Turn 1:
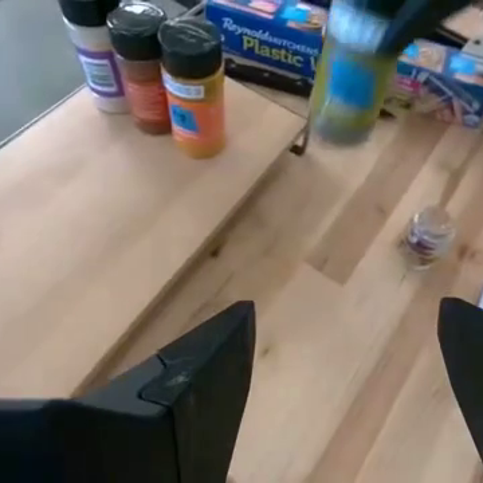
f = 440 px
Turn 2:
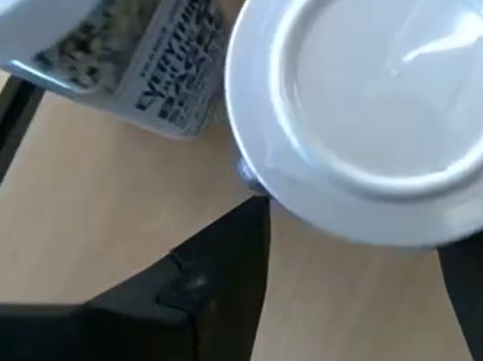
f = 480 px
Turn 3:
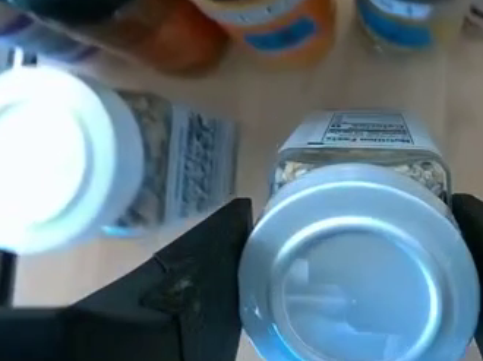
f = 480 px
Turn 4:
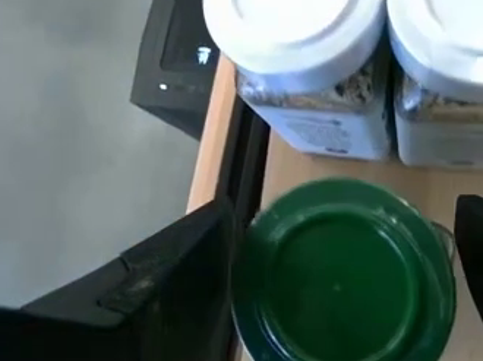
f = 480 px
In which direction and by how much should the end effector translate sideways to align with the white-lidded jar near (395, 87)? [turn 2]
Roughly 0.1 cm right.
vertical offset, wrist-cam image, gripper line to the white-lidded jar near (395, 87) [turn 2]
Approximately 4.1 cm up.
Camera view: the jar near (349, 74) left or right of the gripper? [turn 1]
Right.
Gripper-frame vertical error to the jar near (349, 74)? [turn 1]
Jog 6.2 cm up.
